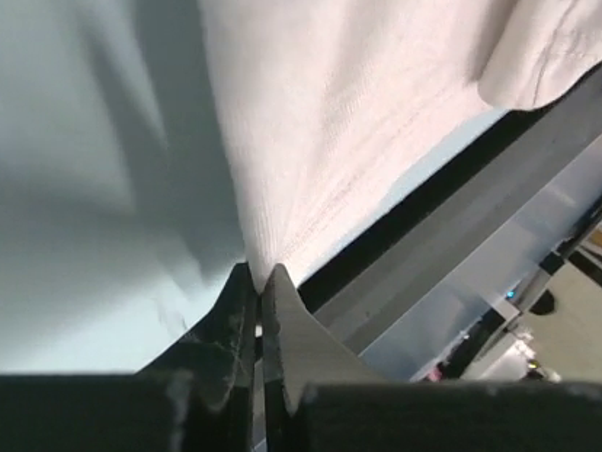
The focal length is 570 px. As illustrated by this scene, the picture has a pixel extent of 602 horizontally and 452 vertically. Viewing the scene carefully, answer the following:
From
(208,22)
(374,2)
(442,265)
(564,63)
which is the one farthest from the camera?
(442,265)

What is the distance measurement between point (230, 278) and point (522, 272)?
68.1 centimetres

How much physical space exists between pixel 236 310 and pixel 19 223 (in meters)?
0.044

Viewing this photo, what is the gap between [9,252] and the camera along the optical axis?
0.106 meters

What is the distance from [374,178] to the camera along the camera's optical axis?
17.8 centimetres

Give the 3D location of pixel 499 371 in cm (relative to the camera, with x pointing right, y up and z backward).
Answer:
(36.6, -26.8, -108.8)

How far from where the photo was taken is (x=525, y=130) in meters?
0.291

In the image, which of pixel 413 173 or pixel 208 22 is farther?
pixel 413 173

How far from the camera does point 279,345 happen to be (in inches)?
3.58

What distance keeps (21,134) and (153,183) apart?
3.5cm

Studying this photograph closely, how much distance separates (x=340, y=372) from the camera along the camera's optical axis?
0.082 meters

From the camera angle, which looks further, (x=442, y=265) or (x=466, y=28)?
(x=442, y=265)

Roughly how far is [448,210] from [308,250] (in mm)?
130

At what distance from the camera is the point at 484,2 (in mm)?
160

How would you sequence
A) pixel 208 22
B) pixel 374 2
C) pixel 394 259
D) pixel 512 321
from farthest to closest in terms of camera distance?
1. pixel 512 321
2. pixel 394 259
3. pixel 374 2
4. pixel 208 22

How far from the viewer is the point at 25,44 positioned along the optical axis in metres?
0.080

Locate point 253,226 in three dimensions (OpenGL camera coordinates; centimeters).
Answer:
(-1.2, 0.0, -13.6)

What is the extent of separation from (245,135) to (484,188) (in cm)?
21.9

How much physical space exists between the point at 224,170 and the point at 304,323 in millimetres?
50

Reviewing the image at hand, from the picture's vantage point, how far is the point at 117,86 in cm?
9.6

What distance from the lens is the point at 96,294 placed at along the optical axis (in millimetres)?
135

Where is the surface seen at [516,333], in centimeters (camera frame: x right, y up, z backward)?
(37.5, -18.6, -102.4)
